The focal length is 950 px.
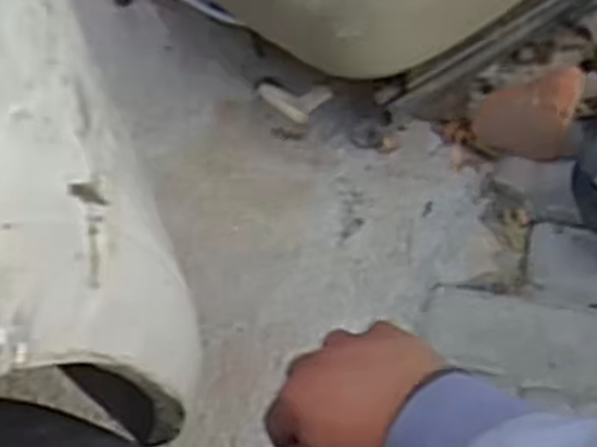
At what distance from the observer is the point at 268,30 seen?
3.458 feet

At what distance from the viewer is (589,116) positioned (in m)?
1.13

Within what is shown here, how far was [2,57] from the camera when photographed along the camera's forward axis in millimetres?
339

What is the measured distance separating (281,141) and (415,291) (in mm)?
268

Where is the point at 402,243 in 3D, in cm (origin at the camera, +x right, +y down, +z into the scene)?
(11.5, 2.2, 104.8)

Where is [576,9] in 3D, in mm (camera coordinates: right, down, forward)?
(359, -276, 1238)

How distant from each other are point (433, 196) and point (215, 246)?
25.5cm

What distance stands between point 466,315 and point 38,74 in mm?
687

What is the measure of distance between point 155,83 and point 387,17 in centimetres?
40.1

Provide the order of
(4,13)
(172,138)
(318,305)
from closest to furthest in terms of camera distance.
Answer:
(4,13)
(318,305)
(172,138)

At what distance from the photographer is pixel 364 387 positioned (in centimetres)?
50.9

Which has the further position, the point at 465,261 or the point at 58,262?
the point at 465,261

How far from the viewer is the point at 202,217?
1.07 metres

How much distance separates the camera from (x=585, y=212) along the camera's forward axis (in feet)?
3.25

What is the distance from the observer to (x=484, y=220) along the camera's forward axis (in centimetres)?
105.7

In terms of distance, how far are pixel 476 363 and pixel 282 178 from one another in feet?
1.05

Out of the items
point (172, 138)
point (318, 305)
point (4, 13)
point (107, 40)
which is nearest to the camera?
point (4, 13)

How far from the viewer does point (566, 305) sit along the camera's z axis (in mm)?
973

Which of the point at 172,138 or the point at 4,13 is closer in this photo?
the point at 4,13

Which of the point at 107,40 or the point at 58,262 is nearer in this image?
the point at 58,262

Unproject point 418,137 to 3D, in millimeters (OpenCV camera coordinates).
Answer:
(142, -101, 1127)

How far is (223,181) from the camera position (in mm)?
1108

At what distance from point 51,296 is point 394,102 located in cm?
80.4
